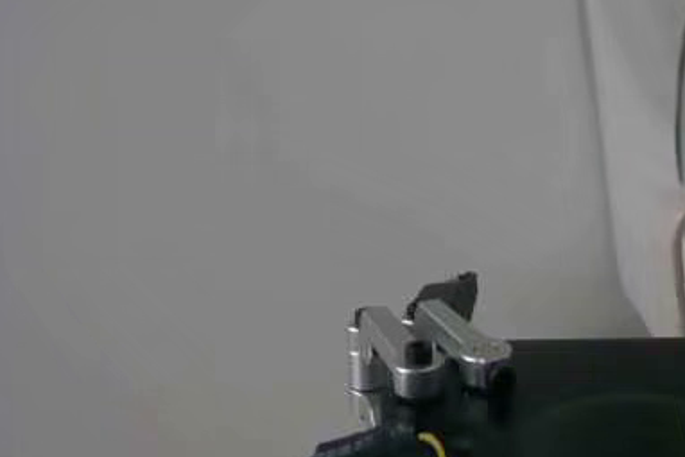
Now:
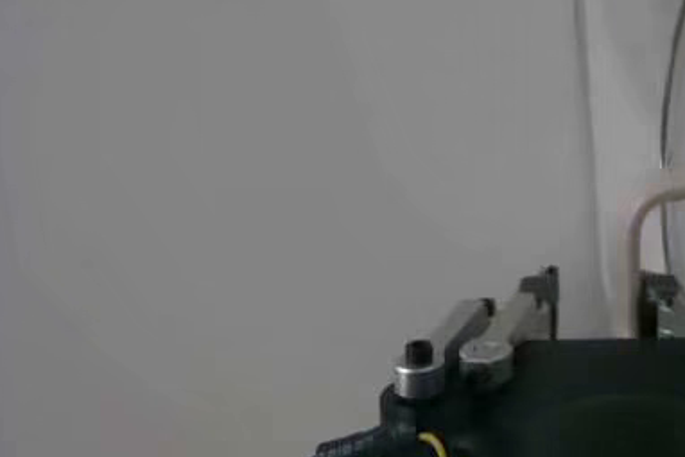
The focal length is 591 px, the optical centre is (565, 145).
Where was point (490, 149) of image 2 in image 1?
[508, 157]
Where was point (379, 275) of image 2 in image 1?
[409, 282]
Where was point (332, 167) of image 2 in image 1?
[360, 183]
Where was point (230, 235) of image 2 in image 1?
[268, 253]
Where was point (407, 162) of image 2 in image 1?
[431, 173]
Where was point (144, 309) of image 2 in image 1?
[191, 327]
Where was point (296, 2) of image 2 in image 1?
[319, 30]
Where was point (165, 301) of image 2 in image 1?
[210, 319]
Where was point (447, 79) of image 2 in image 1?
[464, 93]
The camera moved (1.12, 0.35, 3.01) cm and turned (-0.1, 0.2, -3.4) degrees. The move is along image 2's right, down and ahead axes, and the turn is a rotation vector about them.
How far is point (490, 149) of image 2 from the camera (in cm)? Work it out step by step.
Match in image 1: (508, 157)
Lens distortion: small
Without the rotation = (508, 157) rotated by (0.1, -0.2, 3.4) degrees = (505, 153)
Disparity in x = 505 − 490 = 15 px
Pixels from centre = 505 − 565 = -60 px
Depth = (focal length × move right − pixels from centre × move ahead) ÷ disparity = (591 × 1.12 − (-60) × 3.01) ÷ 15 = (661.92 − (-180.6)) ÷ 15 = 842.52 ÷ 15 = 56.2 cm
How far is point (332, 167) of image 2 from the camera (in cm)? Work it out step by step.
Match in image 1: (360, 183)
Lens distortion: small
Without the rotation = (360, 183) rotated by (0.1, -0.2, 3.4) degrees = (356, 170)
Disparity in x = 356 − 332 = 24 px
Pixels from centre = 356 − 565 = -209 px
Depth = (focal length × move right − pixels from centre × move ahead) ÷ disparity = (591 × 1.12 − (-209) × 3.01) ÷ 24 = (661.92 − (-629.09)) ÷ 24 = 1291.01 ÷ 24 = 53.8 cm
